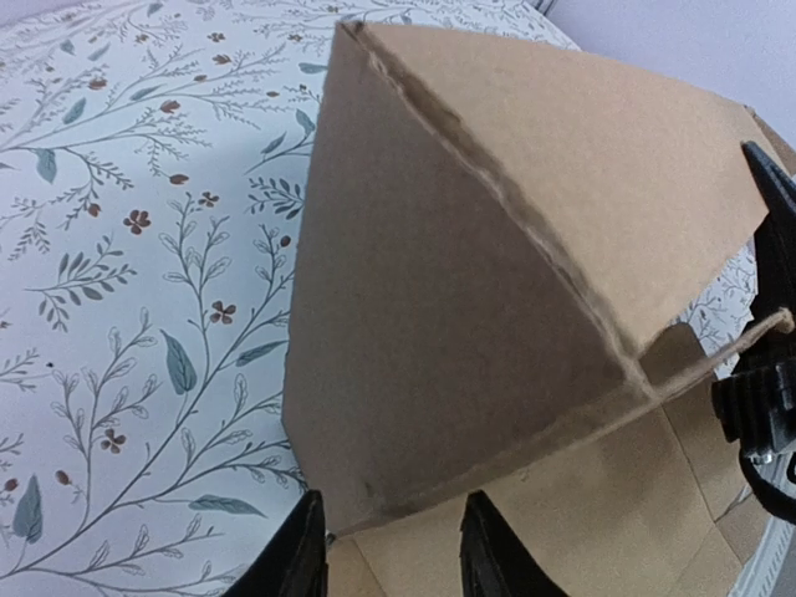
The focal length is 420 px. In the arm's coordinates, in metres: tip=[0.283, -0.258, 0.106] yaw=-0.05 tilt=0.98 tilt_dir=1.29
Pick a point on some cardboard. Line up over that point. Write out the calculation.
Cardboard: at (524, 204)
Where the gripper would land: (395, 511)
Error right in the image: about -0.010 m (measured parallel to the ground, though from here the point appears right of the landing spot)
Error up in the image: about 0.033 m
Image right, in the arm's axes = (cos(yaw), sin(yaw)) = (cos(-0.05), sin(-0.05)) = (0.999, -0.050)
Image up, in the arm's axes = (-sin(yaw), cos(yaw)) = (0.050, 0.999)
Move = error right * image right + error up * image up = -0.010 * (0.999, -0.050) + 0.033 * (0.050, 0.999) = (-0.008, 0.033) m
Goal = tip + move = (0.283, -0.258) + (-0.008, 0.033) = (0.275, -0.225) m
Length of the move = sqrt((-0.008)^2 + 0.033^2) = 0.034 m
Lined up before the move (within 0.02 m)? 0.034 >= 0.02, so no
